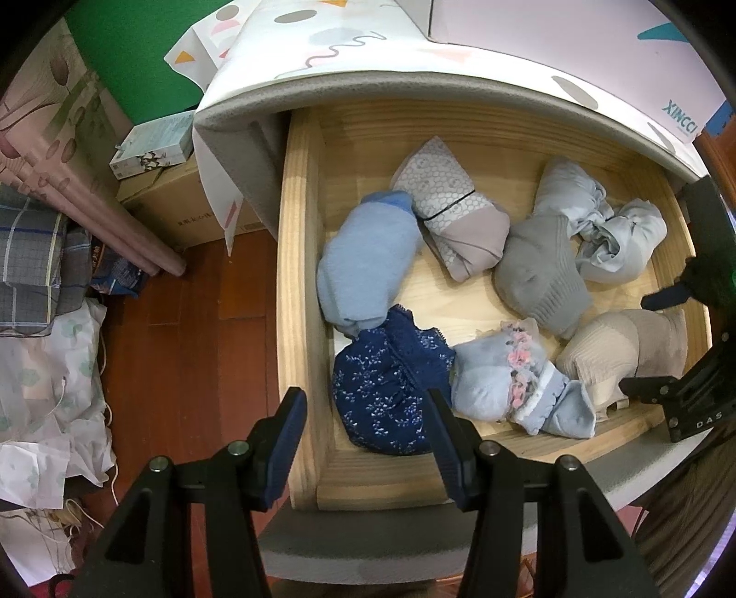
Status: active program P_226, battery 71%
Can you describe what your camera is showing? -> An open wooden drawer holds several rolled-up pieces of clothing, with black gripper jaws reaching in at the edges of the view.
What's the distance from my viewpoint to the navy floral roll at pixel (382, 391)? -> The navy floral roll at pixel (382, 391) sits about 0.164 meters away.
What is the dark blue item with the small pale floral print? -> A rolled-up piece of clothing
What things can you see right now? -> I can see an open drawer, rolled garments, black gripper parts, boxes, a patterned cover, plaid fabric and a wood floor.
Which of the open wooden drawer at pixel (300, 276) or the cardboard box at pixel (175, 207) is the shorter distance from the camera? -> It's the open wooden drawer.
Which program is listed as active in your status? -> P_226
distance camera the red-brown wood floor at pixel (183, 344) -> The camera is 0.532 meters from the red-brown wood floor at pixel (183, 344).
